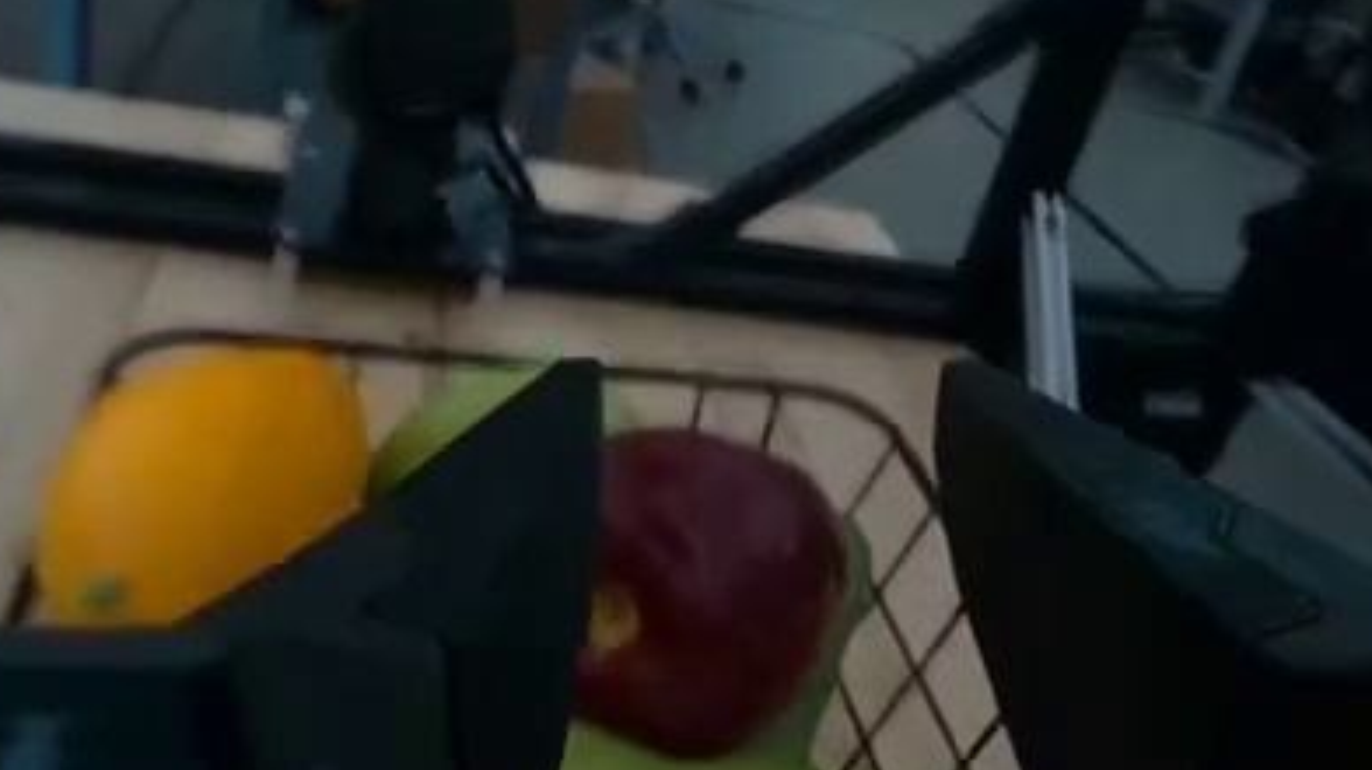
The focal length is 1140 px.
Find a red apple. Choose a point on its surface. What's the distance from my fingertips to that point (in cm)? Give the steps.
Where the fingertips would meet: at (787, 421), depth ≈ 11.0 cm
Red apple: at (726, 558), depth ≈ 21.6 cm
Ahead = object depth - fingertip depth = 21.6 - 11.0 = 10.6 cm
Right of the fingertips ≈ -0.2 cm
Down from the fingertips ≈ 4.5 cm
Distance = sqrt(ahead^2 + right^2 + down^2) = sqrt(10.6^2 + (-0.2)^2 + 4.5^2) = 11.5 cm
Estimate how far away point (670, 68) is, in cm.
379.5
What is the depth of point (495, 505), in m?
0.07
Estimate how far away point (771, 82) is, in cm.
394.8
